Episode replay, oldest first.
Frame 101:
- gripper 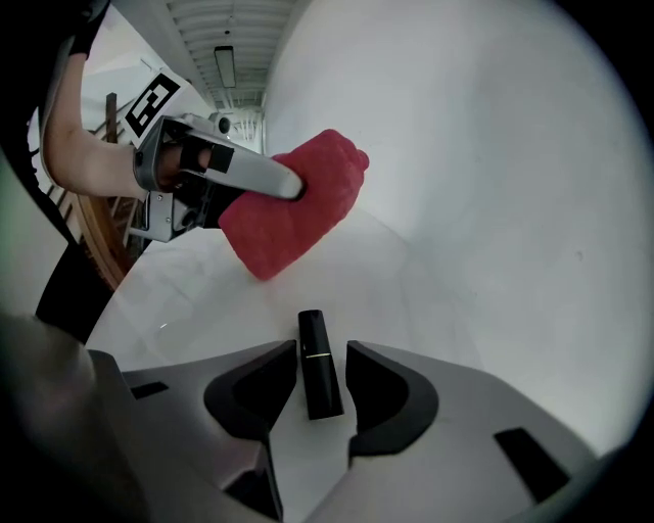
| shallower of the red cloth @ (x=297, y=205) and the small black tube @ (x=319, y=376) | The small black tube. |
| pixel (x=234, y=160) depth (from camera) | 86 mm. |
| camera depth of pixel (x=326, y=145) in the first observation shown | 108 mm. |
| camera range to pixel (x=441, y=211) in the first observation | 224 mm. |
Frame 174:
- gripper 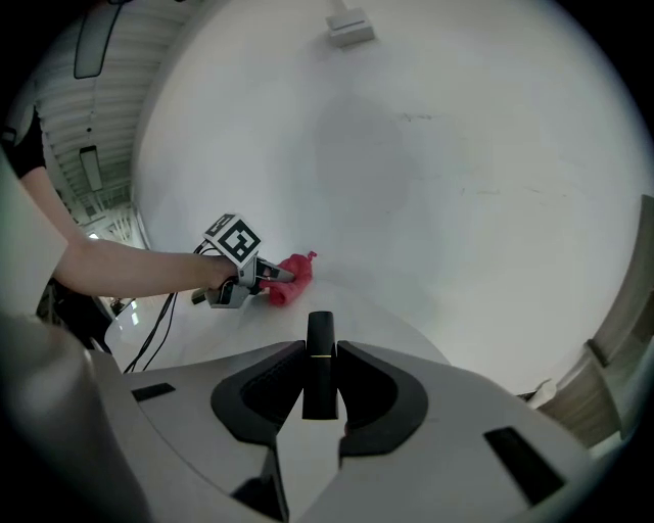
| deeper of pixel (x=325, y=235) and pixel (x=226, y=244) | Pixel (x=325, y=235). |
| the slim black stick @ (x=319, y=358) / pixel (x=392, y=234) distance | 298 mm. |
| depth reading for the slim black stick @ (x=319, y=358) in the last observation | 97 mm. |
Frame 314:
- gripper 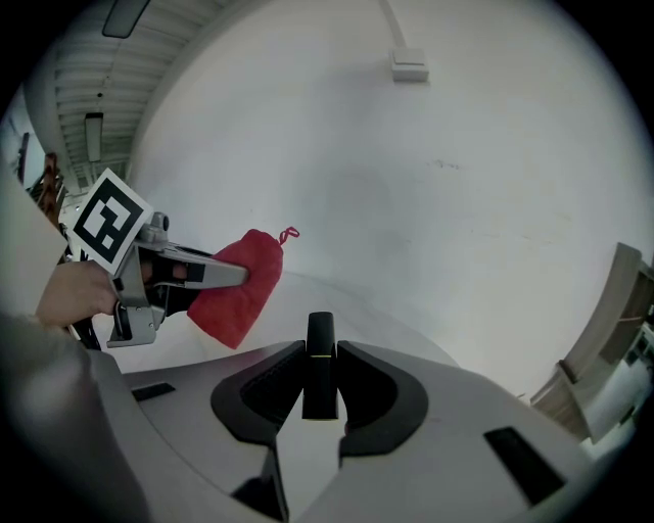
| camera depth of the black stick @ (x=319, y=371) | 93 mm. |
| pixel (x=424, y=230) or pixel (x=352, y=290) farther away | Pixel (x=352, y=290). |
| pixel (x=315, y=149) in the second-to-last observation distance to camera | 304 mm. |
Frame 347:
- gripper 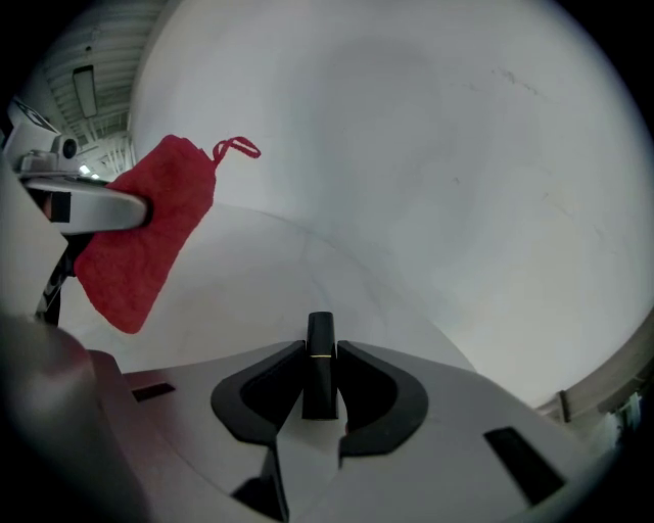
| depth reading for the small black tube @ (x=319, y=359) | 98 mm. |
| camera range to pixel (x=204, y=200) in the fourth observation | 90 mm. |
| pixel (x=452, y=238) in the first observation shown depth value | 217 mm. |
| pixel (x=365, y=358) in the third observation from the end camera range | 75 mm. |
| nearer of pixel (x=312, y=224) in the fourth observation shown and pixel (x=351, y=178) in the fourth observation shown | Pixel (x=351, y=178) in the fourth observation shown. |
